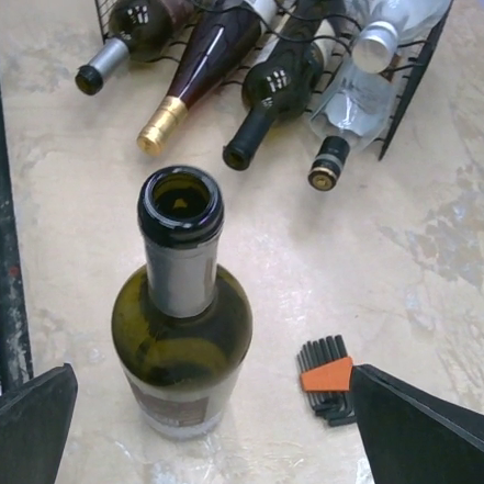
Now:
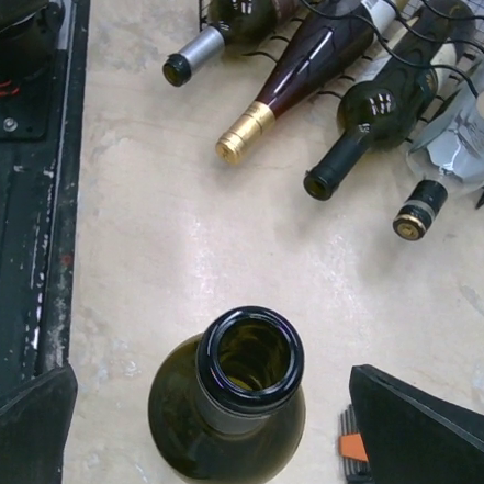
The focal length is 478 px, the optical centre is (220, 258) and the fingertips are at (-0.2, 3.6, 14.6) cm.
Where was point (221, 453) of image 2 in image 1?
[185, 343]
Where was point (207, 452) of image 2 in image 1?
[173, 350]
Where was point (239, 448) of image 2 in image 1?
[199, 330]
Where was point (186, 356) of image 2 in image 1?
[134, 285]
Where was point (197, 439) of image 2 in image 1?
[160, 339]
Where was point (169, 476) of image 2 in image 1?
[150, 444]
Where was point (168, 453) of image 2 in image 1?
[133, 367]
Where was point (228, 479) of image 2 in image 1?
[198, 378]
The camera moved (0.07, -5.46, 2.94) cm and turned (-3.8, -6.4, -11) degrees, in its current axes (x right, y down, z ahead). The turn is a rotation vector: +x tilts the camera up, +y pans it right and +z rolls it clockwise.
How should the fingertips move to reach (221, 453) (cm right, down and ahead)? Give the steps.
Match in image 1: (185, 343)
Lens distortion: small
Corrected for the turn = (185, 343) rotated by (3.8, 6.4, 11) degrees = (226, 308)
Shift in y = 308 - 453 = -145 px
Pixels from centre = 308 - 258 = 50 px
Depth = (focal length · move down - pixels from centre · move ahead) / shift = (478 · (-5.46) - 50 · 2.94) / (-145) = (-2609.88 - 147) / (-145) = -2756.88 / (-145) = 19.0 cm
Right of the camera = (x - centre x) · depth / focal length = (221 - 220) · 19.0 / 478 = 0.0 cm
Down from the camera = (y - centre y) · depth / focal length = (453 - 258) · 19.0 / 478 = 7.8 cm
From the fingertips = (right, down, depth) - fingertips = (0.0, 7.8, 19.0) - (-0.2, 3.6, 14.6) = (0.2, 4.2, 4.4) cm
Is that point where the fingertips would close? no
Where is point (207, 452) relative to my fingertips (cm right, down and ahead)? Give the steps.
Match in image 1: (173, 350)
Lens distortion: small
Corrected for the turn = (173, 350) rotated by (3.8, 6.4, 11) degrees = (213, 312)
Shift in y = 312 - 452 = -140 px
Pixels from centre = 312 - 258 = 54 px
Depth = (focal length · move down - pixels from centre · move ahead) / shift = (478 · (-5.46) - 54 · 2.94) / (-140) = (-2609.88 - 158.76) / (-140) = -2768.64 / (-140) = 19.8 cm
Right of the camera = (x - centre x) · depth / focal length = (207 - 220) · 19.8 / 478 = -0.5 cm
Down from the camera = (y - centre y) · depth / focal length = (452 - 258) · 19.8 / 478 = 8.0 cm
From the fingertips = (right, down, depth) - fingertips = (-0.5, 8.0, 19.8) - (-0.2, 3.6, 14.6) = (-0.3, 4.4, 5.2) cm
Is that point where the fingertips would close? no
